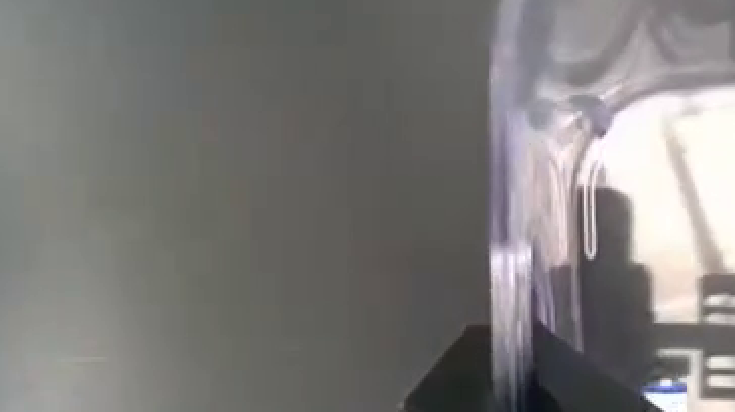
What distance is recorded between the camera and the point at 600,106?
17.3 cm

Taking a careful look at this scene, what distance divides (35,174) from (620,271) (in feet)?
0.62

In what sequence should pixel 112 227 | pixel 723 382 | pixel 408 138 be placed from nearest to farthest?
1. pixel 723 382
2. pixel 408 138
3. pixel 112 227

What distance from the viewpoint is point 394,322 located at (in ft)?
0.62

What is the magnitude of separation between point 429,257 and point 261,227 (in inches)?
2.09

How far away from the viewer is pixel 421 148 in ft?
0.62

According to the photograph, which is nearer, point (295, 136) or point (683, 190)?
point (683, 190)

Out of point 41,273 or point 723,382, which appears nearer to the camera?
point 723,382

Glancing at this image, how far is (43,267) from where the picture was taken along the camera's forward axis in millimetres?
227

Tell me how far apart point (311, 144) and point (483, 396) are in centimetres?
13.5

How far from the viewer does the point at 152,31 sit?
0.22 m

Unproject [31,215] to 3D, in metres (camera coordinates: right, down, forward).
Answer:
(-0.110, 0.003, 0.229)

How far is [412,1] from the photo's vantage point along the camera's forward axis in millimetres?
192

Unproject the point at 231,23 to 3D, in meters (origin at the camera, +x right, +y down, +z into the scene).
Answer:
(-0.041, -0.056, 0.209)

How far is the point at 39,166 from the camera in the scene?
0.23 m

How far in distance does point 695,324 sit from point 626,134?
54 mm

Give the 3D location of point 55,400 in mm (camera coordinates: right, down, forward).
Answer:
(-103, 65, 225)

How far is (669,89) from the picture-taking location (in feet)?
0.55

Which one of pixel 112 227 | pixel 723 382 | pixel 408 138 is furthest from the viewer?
pixel 112 227

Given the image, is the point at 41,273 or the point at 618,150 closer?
the point at 618,150

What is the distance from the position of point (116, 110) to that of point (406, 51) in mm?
97

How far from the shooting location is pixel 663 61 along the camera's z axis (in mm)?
168

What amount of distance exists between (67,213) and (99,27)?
2.40 inches
